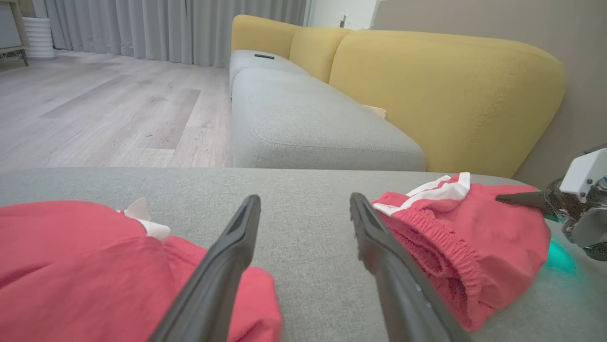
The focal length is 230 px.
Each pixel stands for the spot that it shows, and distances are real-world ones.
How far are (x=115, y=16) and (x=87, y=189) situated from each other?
3.660 metres

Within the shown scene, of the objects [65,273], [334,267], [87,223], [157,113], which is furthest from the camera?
[157,113]

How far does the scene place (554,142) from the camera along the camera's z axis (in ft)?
2.229

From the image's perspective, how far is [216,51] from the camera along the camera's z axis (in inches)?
121.73

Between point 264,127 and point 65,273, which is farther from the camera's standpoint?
point 264,127

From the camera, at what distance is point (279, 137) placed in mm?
568

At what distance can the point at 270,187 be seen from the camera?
0.314m

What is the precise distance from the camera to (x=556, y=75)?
58.7 cm

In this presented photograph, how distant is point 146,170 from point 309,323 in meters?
0.291

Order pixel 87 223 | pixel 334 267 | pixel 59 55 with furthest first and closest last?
pixel 59 55
pixel 334 267
pixel 87 223

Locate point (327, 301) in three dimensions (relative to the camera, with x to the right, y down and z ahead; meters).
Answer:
(0.019, 0.094, 0.181)

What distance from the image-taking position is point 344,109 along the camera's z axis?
80.1 cm

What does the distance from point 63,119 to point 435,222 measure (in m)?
1.678

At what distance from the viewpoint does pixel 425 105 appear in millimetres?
776

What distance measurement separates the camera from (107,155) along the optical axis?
94.7 cm

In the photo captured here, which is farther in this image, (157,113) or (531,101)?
(157,113)

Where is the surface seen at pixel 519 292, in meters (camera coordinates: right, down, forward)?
(0.185, 0.095, 0.189)

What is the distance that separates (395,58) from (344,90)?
422 mm

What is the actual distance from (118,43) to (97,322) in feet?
12.665

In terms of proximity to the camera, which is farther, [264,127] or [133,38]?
[133,38]

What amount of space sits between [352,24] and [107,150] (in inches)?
75.61

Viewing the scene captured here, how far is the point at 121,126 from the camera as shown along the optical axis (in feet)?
3.900

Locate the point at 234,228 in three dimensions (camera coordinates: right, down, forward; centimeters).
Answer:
(-2.5, 1.7, 8.5)
